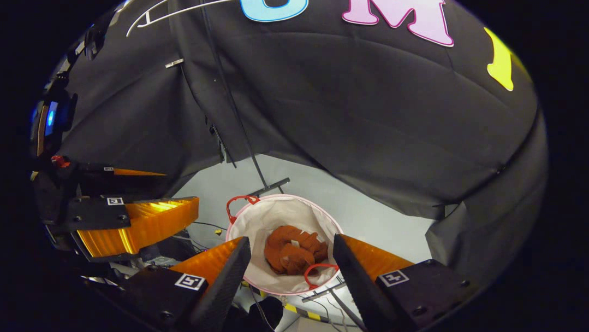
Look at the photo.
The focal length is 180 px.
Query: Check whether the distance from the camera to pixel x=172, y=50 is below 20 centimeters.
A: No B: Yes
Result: A
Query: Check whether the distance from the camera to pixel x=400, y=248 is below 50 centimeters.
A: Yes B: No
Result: B
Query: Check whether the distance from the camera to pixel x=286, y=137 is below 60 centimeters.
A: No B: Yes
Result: A
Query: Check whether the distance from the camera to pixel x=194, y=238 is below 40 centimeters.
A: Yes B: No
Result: B
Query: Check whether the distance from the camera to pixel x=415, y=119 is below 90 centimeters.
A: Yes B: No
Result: A
